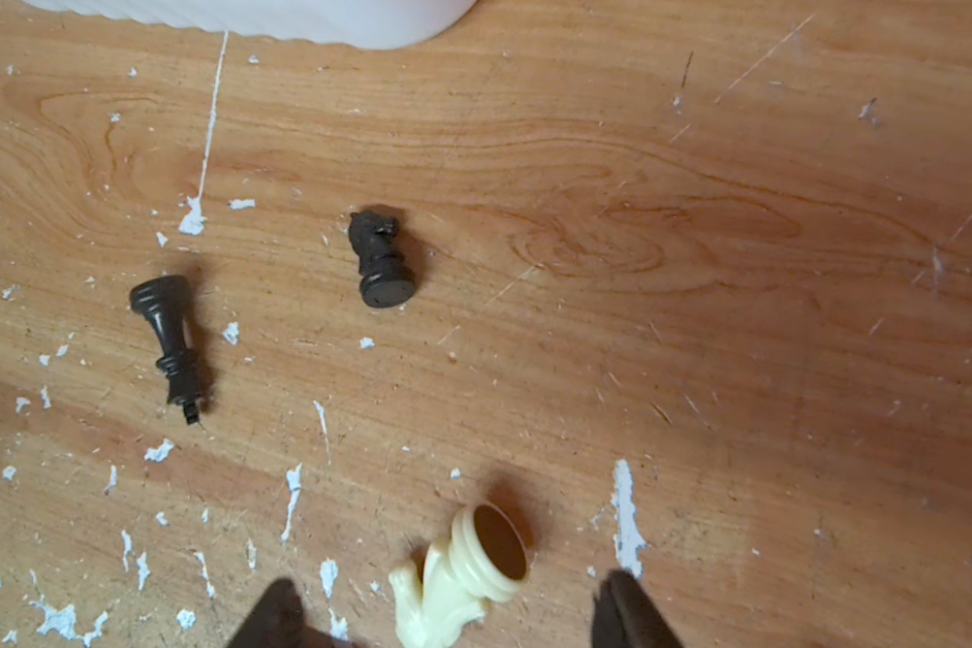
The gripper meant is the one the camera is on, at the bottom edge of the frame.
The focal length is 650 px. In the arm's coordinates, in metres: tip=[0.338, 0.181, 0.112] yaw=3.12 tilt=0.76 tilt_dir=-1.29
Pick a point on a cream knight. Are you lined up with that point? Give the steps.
Cream knight: pixel (486, 550)
Where the gripper would land, going straight down: (550, 521)
Offset right in the picture ≈ -0.014 m
Offset up in the picture ≈ -0.005 m
Picture right, in the arm's axes = (cos(yaw), sin(yaw)) = (cos(3.12), sin(3.12)) = (-1.000, 0.022)
Picture up, in the arm's axes = (-sin(yaw), cos(yaw)) = (-0.022, -1.000)
Move = offset right × picture right + offset up × picture up = -0.014 × (-1.000, 0.022) + (-0.005) × (-0.022, -1.000) = (0.014, 0.005) m
New position = tip + move = (0.338, 0.181) + (0.014, 0.005) = (0.352, 0.186) m
Distance to move = √(0.014² + 0.005²) = 0.015 m
Lined up (within 0.02 m)? 0.015 < 0.02, so yes
